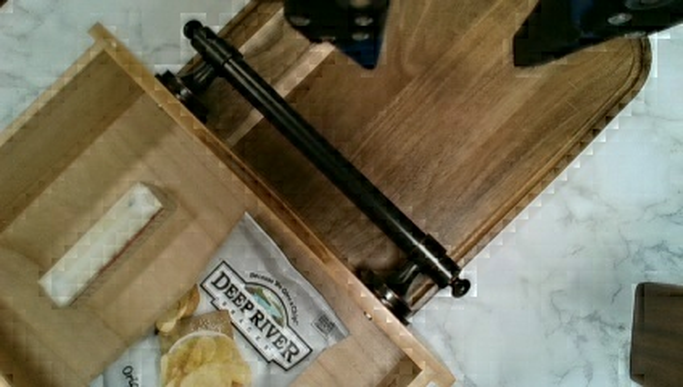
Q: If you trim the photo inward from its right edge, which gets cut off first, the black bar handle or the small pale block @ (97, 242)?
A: the black bar handle
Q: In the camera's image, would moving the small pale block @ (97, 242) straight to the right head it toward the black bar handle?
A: yes
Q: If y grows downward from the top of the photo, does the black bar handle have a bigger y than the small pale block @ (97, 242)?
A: no
